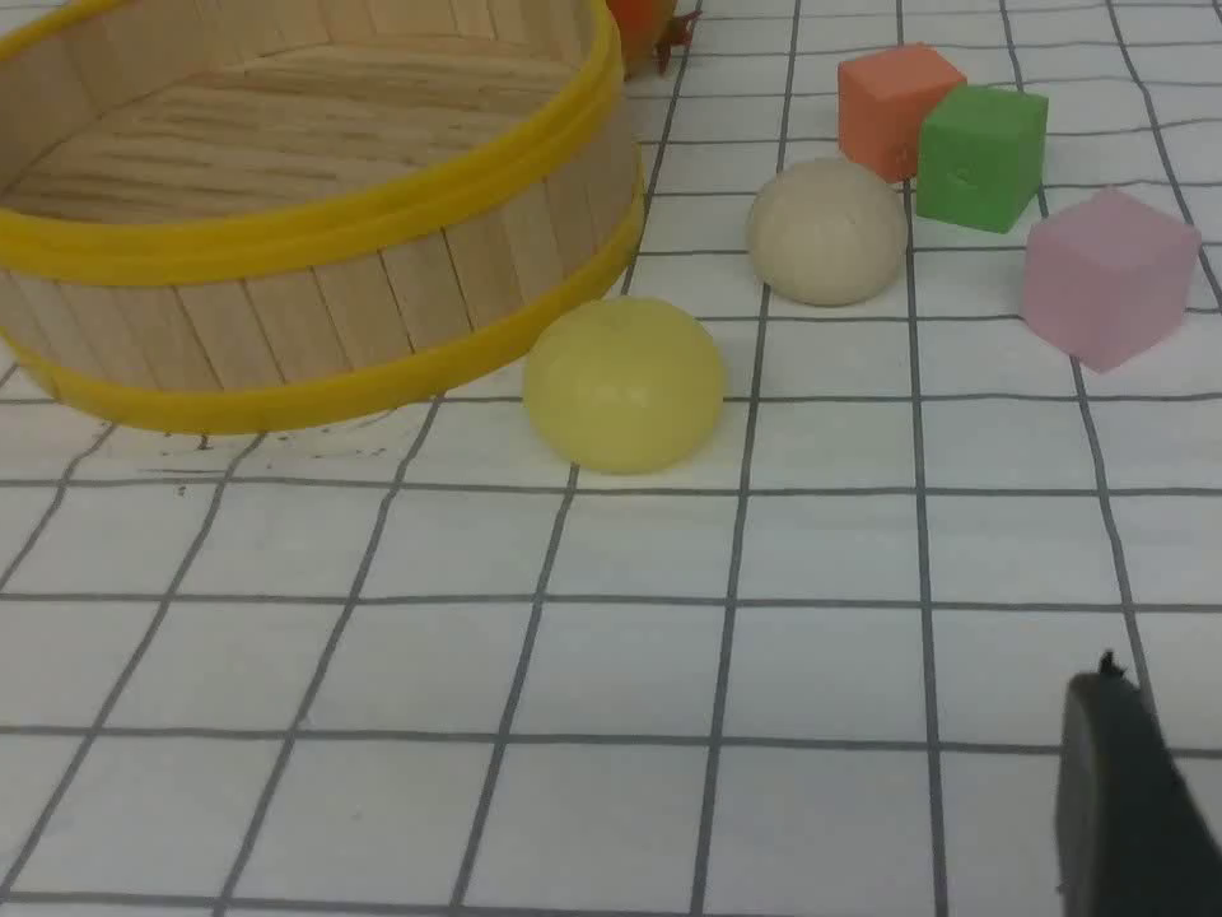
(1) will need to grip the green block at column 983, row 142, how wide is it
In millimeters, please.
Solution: roughly 42 mm
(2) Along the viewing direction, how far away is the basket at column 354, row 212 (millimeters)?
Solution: roughly 306 mm
